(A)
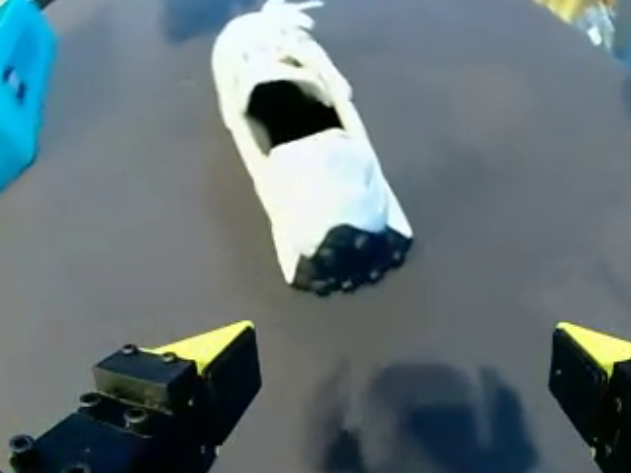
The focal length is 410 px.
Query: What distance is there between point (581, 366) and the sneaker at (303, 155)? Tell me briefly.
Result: 15.9 cm
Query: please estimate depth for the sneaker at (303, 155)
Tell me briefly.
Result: 20.4 cm, roughly.
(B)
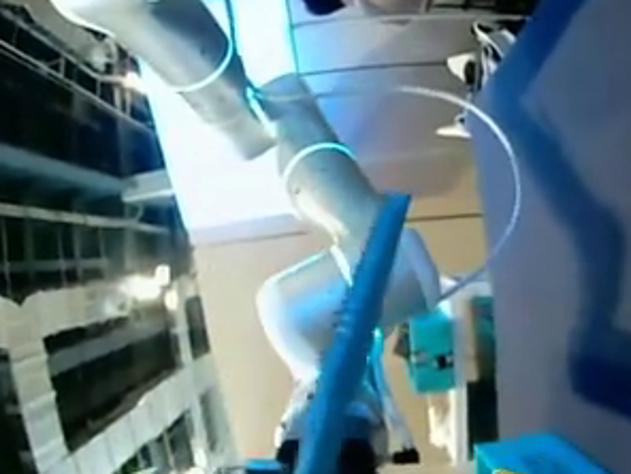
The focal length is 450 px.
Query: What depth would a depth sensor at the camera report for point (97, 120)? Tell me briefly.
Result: Estimated at 595.7 cm.
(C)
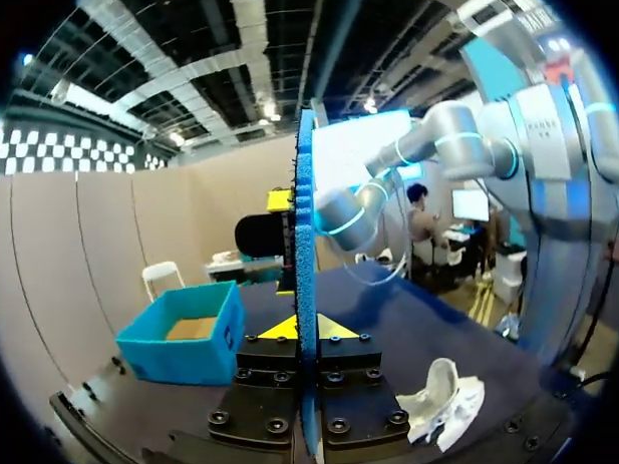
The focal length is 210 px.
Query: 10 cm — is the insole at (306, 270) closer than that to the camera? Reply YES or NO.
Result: YES
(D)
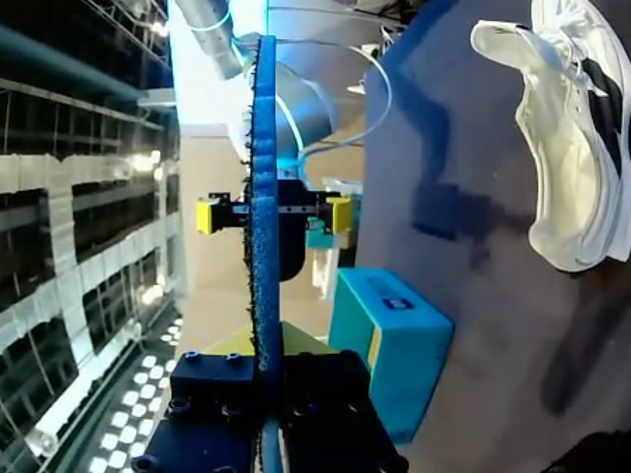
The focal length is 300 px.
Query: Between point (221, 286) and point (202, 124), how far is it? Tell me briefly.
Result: ~154.3 cm
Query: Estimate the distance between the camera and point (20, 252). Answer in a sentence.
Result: That's 273.1 cm.
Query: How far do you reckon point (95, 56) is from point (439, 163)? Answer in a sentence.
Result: They're about 592.5 cm apart.
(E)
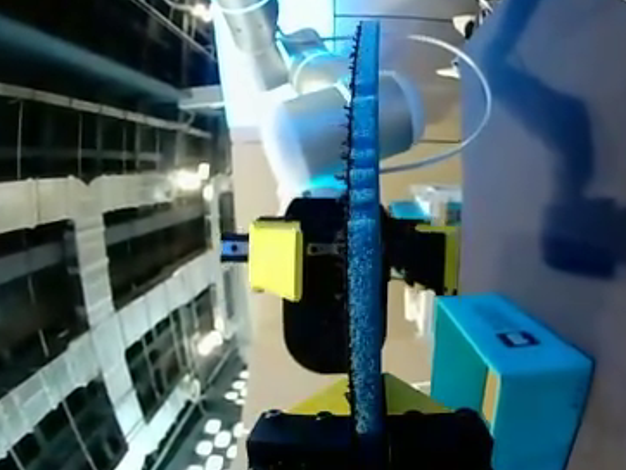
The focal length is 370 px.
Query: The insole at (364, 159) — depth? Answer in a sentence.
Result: I'd estimate 8.3 cm.
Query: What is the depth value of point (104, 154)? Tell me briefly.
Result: 467.3 cm.
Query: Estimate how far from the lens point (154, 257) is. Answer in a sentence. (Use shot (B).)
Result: The depth is 694.0 cm.
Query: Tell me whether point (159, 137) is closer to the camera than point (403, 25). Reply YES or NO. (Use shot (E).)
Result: NO
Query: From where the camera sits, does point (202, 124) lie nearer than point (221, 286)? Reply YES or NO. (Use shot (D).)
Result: YES
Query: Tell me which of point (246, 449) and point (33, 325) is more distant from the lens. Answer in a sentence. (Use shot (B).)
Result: My answer is point (33, 325).
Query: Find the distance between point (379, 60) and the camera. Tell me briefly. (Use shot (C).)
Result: About 396.9 cm.
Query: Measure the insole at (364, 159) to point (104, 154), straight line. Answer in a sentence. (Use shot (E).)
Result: I'd say 566.4 cm.
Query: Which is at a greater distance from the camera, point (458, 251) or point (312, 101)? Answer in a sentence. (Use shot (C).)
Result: Point (312, 101) is more distant.
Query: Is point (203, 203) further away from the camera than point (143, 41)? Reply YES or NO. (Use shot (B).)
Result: YES
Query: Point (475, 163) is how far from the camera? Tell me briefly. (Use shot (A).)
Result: Maybe 30.0 cm.
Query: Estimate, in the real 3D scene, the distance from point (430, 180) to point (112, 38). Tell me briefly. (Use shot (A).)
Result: Close to 55.7 cm.
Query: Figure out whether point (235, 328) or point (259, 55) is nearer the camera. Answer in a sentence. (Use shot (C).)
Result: I'd say point (235, 328).
